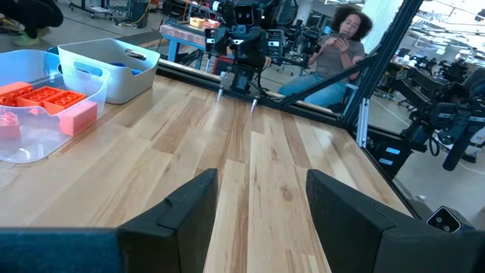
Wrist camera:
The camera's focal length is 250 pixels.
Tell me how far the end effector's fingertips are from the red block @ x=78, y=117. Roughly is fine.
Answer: 37 cm.
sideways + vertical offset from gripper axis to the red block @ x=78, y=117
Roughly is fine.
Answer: Left: 26 cm and down: 4 cm.
